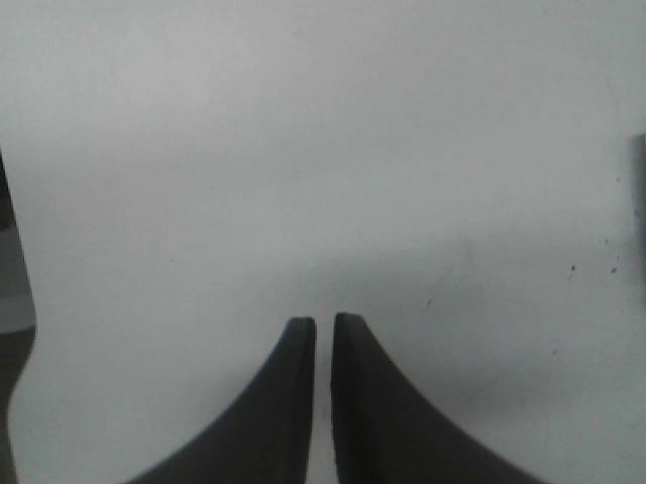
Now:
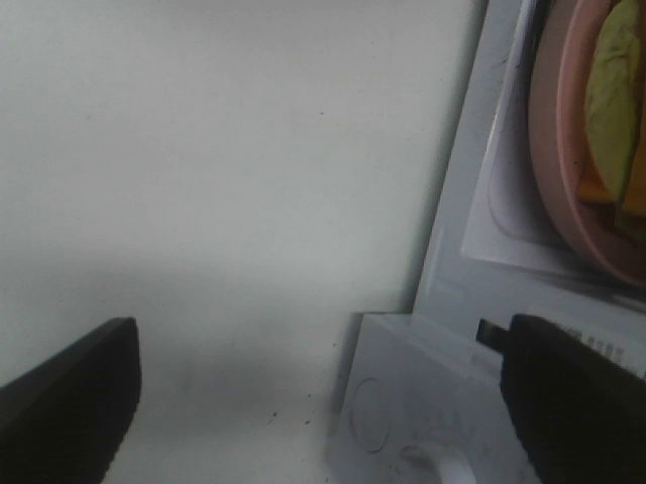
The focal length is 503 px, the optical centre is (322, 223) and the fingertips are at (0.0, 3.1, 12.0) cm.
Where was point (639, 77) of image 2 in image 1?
out of view
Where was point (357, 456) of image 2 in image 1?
out of view
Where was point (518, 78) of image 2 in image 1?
out of view
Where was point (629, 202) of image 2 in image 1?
out of view
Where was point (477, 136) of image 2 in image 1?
out of view
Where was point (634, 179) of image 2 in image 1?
out of view
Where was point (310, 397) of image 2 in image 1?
[608, 243]
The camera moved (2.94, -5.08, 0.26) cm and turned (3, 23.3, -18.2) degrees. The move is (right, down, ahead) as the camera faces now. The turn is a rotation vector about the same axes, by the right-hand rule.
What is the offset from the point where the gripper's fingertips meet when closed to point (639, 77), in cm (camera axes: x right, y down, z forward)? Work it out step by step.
In image 1: out of view, so can't triangulate
Depth ≈ 26.4 cm
Right of the camera ≈ 16.4 cm
Down from the camera ≈ -7.6 cm
Offset = (right, down, depth) - fingertips = (16.4, -7.6, 26.4) - (0.0, 3.1, 12.0) = (16.4, -10.7, 14.4) cm
If I closed now, would that point be between the fingertips? no
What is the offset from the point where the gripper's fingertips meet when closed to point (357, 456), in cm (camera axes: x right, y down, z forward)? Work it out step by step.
In image 1: out of view, so can't triangulate
Depth ≈ 28.3 cm
Right of the camera = (x - centre x) × depth / focal length = (357 - 322) × 28.3 / 503 = 2.0 cm
Down from the camera = (y - centre y) × depth / focal length = (456 - 223) × 28.3 / 503 = 13.1 cm
Offset = (right, down, depth) - fingertips = (2.0, 13.1, 28.3) - (0.0, 3.1, 12.0) = (2.0, 10.0, 16.3) cm
If I closed now, would that point be between the fingertips? no
